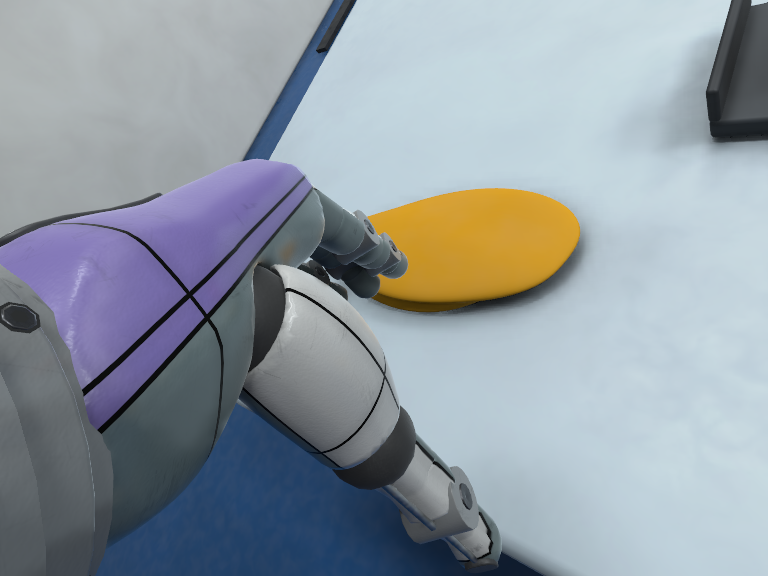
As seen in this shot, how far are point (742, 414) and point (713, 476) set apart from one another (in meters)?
0.041

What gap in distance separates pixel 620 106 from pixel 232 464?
159.3 cm

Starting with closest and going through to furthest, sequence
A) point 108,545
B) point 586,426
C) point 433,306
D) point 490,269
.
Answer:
1. point 108,545
2. point 586,426
3. point 490,269
4. point 433,306

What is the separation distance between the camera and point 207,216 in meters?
0.086

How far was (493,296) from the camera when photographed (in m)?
0.393

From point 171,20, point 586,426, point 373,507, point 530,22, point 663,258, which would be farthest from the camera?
point 171,20

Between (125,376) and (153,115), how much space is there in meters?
2.611

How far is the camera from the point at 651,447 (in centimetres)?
29.7

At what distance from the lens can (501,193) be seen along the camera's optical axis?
0.428 metres

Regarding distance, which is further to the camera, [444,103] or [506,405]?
[444,103]

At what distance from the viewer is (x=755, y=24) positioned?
1.211 ft

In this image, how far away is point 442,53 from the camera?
630 millimetres

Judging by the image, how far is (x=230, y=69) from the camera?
2.533 metres

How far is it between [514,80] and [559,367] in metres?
0.337

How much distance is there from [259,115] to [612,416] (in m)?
2.744

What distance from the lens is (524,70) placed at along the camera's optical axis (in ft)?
1.716

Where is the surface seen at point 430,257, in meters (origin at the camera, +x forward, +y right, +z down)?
(0.434, 0.043, -0.028)

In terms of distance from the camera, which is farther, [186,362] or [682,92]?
[682,92]

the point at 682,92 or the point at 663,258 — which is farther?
the point at 682,92

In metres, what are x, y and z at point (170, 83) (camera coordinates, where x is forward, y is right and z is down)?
(2.319, -1.045, -1.000)

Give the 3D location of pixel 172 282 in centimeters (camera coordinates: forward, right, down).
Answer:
(6.9, -3.1, -0.1)

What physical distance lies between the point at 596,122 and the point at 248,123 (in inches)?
99.66

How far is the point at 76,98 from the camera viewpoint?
2045 mm
